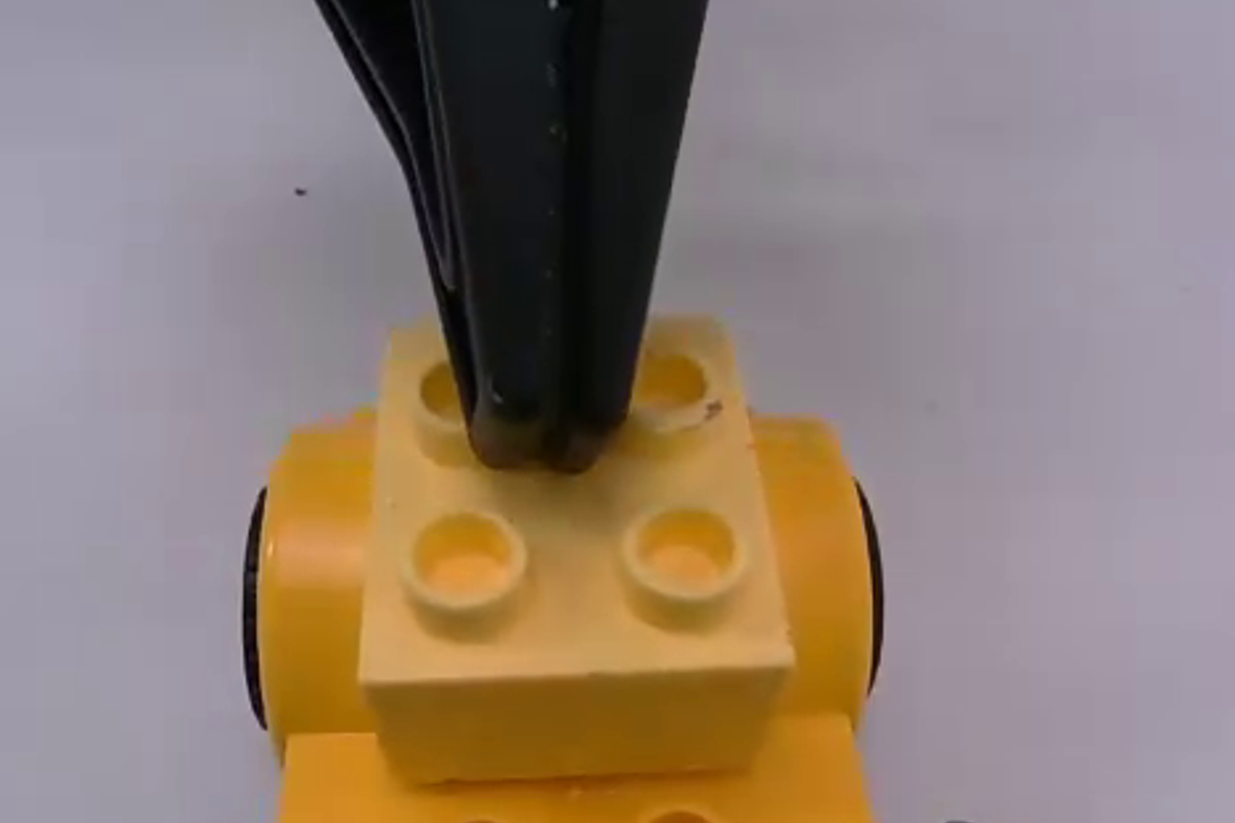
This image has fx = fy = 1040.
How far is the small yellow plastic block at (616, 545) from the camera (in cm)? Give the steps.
True size ≈ 3.1 cm
Edge pixels: (369, 556), (770, 539)
Size in pixels = √((770 - 369)² + (556 - 539)²) = 401 px
Distance = focal length · true size / size in pixels = 1040 · 3.1 / 401 = 8.0 cm
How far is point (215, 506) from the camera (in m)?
0.13
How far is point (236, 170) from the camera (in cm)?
18.0
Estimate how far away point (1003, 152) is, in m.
0.19
